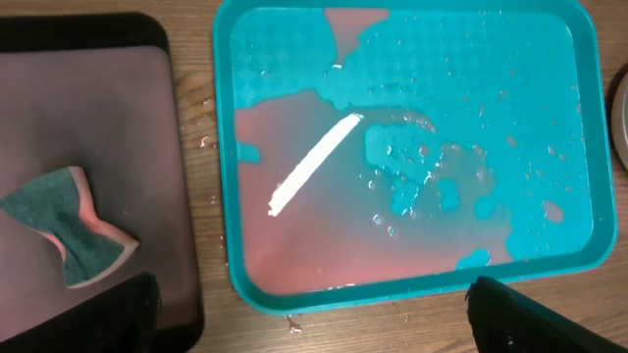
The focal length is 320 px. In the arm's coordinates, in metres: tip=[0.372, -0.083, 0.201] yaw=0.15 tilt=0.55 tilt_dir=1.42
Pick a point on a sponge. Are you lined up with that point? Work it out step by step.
Sponge: pixel (51, 204)
Going straight down, the gripper lands at: (274, 228)
Error right in the picture ≈ -0.171 m
Error up in the picture ≈ 0.022 m
Picture right, in the arm's axes = (cos(yaw), sin(yaw)) = (cos(0.15), sin(0.15)) = (0.989, 0.149)
Picture up, in the arm's axes = (-sin(yaw), cos(yaw)) = (-0.149, 0.989)
Move = error right * picture right + error up * picture up = -0.171 * (0.989, 0.149) + 0.022 * (-0.149, 0.989) = (-0.172, -0.004) m
New position = tip + move = (0.372, -0.083) + (-0.172, -0.004) = (0.200, -0.087) m
Distance to move = sqrt((-0.172)^2 + (-0.004)^2) = 0.172 m
Lined up (within 0.02 m)? 0.172 >= 0.02, so no
